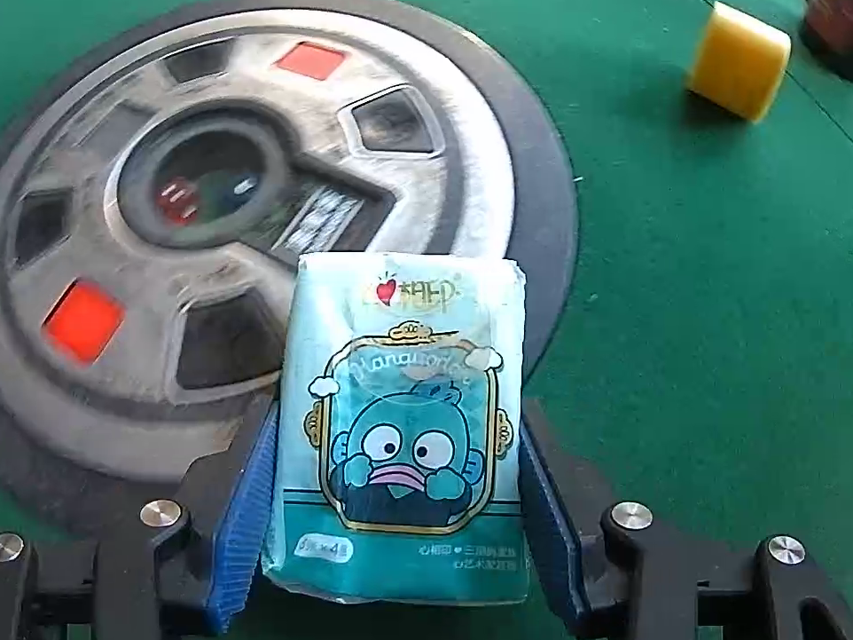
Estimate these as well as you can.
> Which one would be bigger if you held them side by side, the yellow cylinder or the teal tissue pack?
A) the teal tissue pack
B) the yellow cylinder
A
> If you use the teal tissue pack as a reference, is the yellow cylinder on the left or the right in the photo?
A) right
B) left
A
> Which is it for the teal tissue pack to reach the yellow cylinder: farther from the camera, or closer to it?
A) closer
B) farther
B
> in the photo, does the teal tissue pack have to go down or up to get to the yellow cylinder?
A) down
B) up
B
